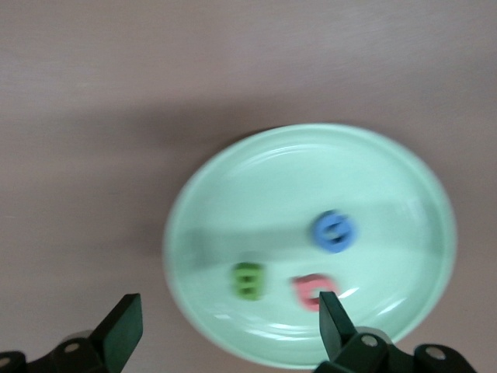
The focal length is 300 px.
**In the image from the wrist camera, what shift lines the gripper up on the light green plate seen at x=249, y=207? (in mm)**
right 11 millimetres, then up 38 millimetres

**Forward gap along the gripper's pointing direction between gripper tips and the light green plate? (in mm)**
63 millimetres

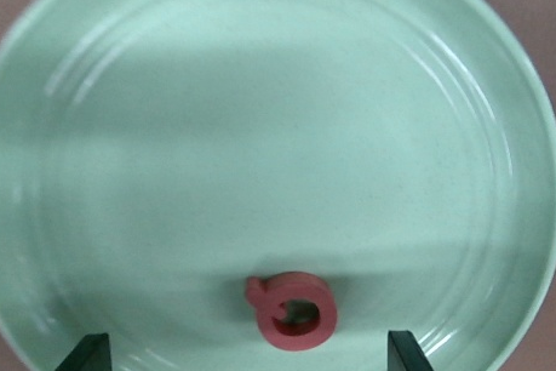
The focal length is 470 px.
**In the image from the wrist camera, what shift lines the gripper up on the light green plate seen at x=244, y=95? (in mm)**
left 1 millimetre, then up 85 millimetres

**Forward gap along the gripper's pointing direction between gripper tips and the light green plate? (in mm)**
7 millimetres

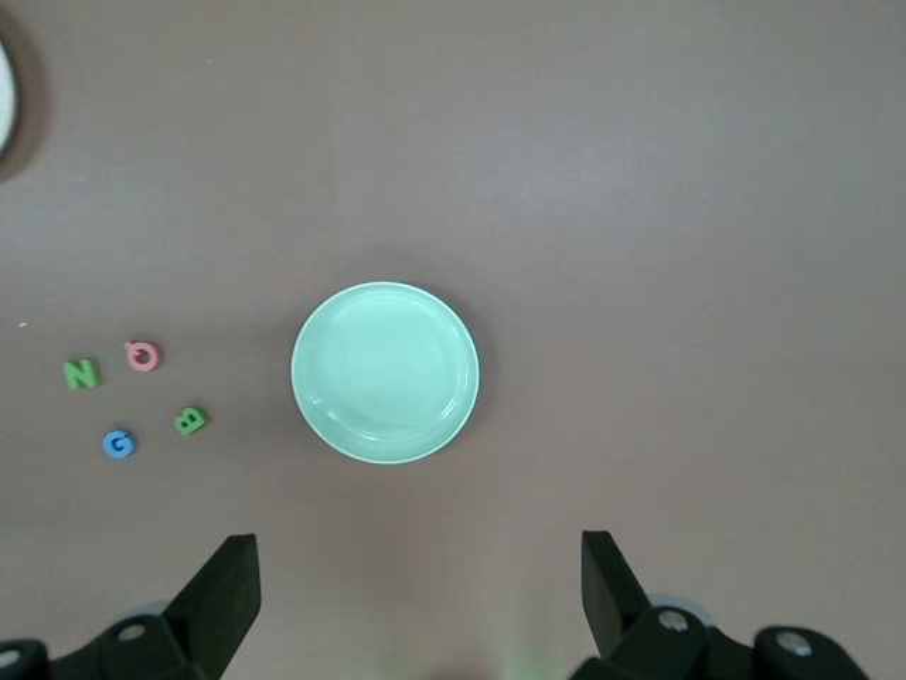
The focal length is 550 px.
**Forward gap along the gripper's pointing direction between gripper tips and the light green plate seen at x=385, y=360? (in mm)**
436 millimetres

